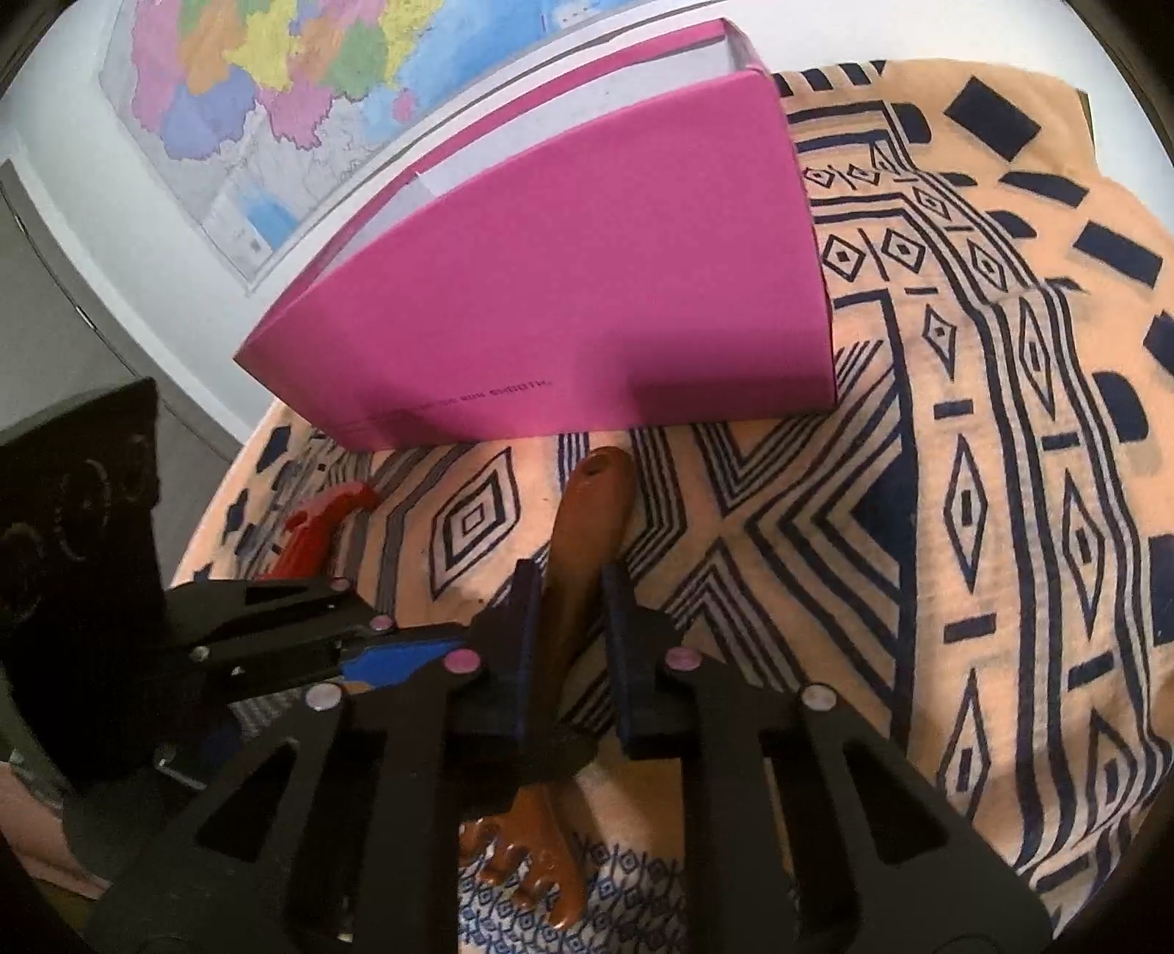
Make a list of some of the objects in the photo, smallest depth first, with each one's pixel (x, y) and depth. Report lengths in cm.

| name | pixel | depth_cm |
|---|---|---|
| pink cardboard box | [626, 241] | 10.0 |
| brown wooden back scratcher | [593, 516] | 13.6 |

